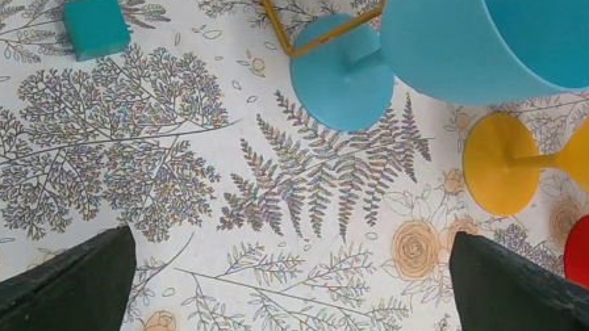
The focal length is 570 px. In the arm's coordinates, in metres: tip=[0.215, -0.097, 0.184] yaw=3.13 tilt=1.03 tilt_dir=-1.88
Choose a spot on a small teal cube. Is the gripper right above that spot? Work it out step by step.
Small teal cube: at (94, 16)
Where the gripper would land: (157, 236)
Gap right in the picture ≈ -0.038 m
Gap up in the picture ≈ 0.108 m
Picture right, in the arm's axes = (cos(yaw), sin(yaw)) = (cos(3.13), sin(3.13)) = (-1.000, 0.012)
Picture up, in the arm's axes = (-sin(yaw), cos(yaw)) = (-0.012, -1.000)
Move = gap right × picture right + gap up × picture up = -0.038 × (-1.000, 0.012) + 0.108 × (-0.012, -1.000) = (0.037, -0.108) m
Target = tip + move = (0.215, -0.097) + (0.037, -0.108) = (0.252, -0.205) m
Length of the move = √(0.037² + (-0.108)²) = 0.114 m
Lined up (within 0.02 m)? 0.114 ≥ 0.02, so no
